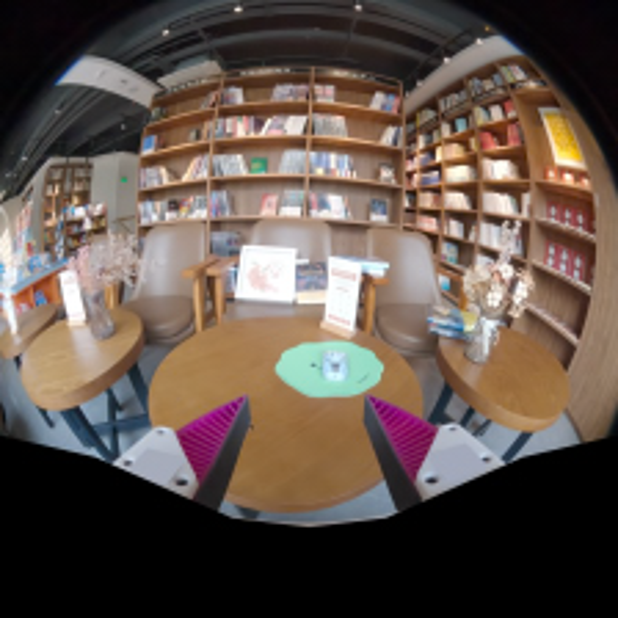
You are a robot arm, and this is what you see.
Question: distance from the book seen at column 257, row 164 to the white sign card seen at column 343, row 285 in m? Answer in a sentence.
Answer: That's roughly 1.931 m.

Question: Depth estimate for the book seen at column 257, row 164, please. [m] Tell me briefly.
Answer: About 1.971 m from the camera.

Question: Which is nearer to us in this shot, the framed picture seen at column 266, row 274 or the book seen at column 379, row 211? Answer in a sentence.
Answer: It looks like the framed picture is nearer.

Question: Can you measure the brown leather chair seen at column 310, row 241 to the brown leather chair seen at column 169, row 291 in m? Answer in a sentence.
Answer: I'd say 0.859 m.

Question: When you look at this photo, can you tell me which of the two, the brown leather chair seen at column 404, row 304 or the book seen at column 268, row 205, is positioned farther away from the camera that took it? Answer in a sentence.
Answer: My answer is the book.

